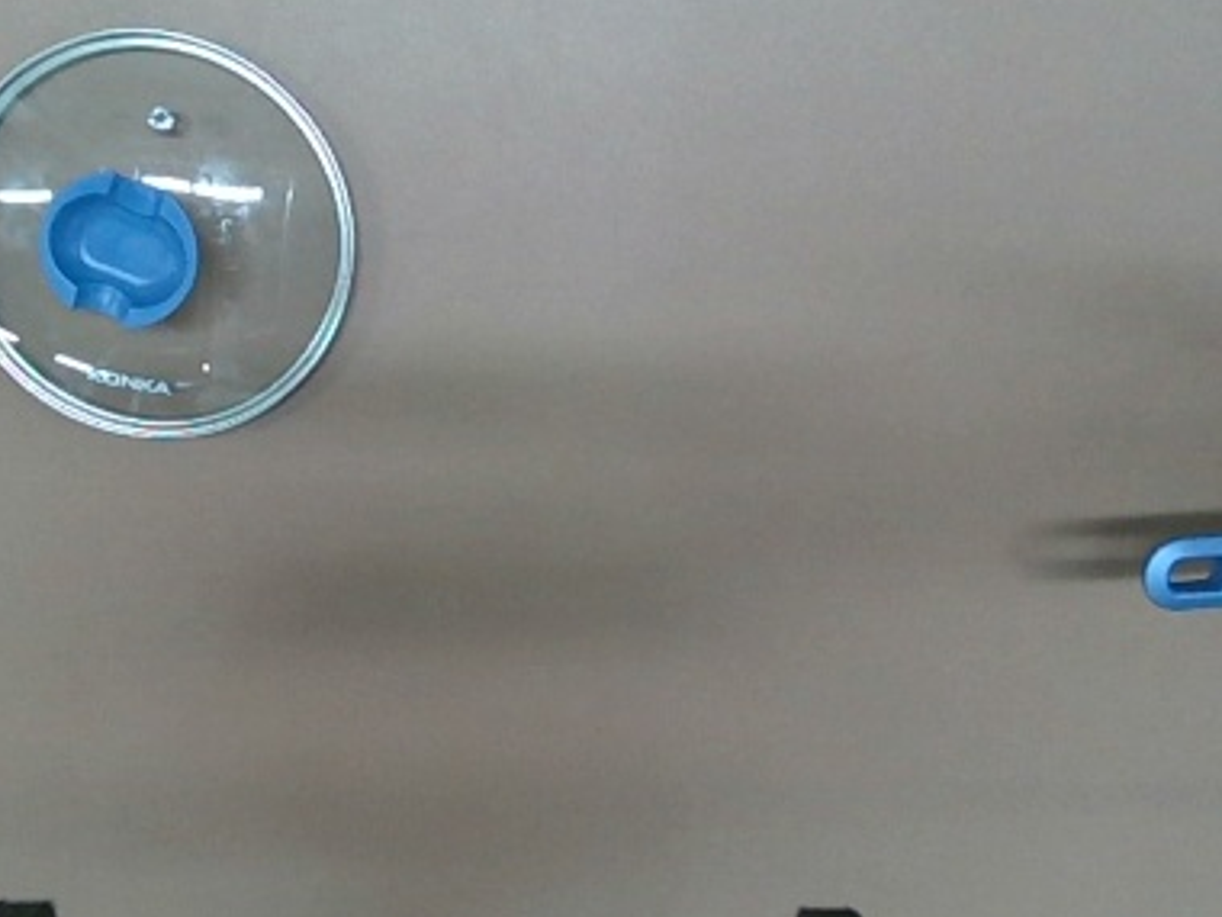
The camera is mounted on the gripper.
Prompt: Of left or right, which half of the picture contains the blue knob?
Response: Left

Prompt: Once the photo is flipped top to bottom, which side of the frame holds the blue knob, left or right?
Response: Left

